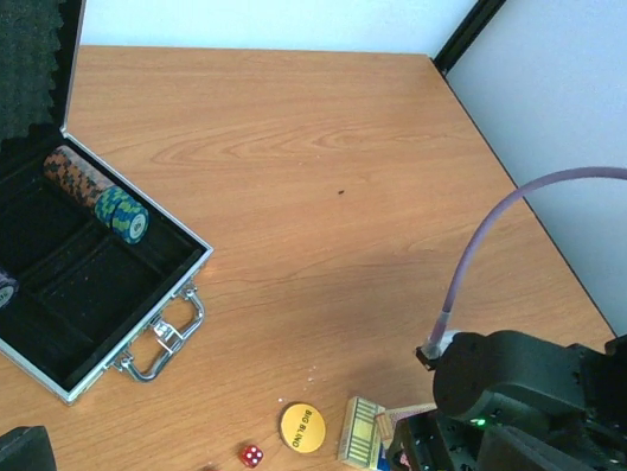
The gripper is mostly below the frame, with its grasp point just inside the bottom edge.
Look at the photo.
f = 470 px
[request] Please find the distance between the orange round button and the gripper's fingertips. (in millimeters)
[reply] 381
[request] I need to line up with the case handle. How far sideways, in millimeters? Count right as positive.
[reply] -90
